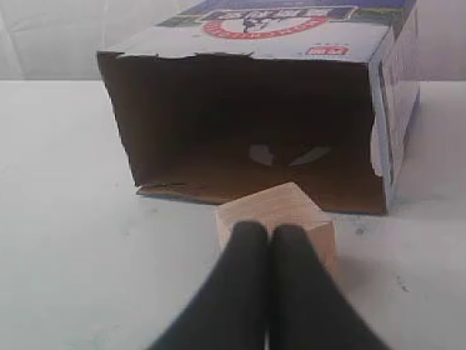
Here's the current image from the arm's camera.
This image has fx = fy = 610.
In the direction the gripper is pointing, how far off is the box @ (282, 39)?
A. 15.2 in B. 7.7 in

A

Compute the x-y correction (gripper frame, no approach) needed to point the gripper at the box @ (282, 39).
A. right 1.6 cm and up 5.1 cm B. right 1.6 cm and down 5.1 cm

B

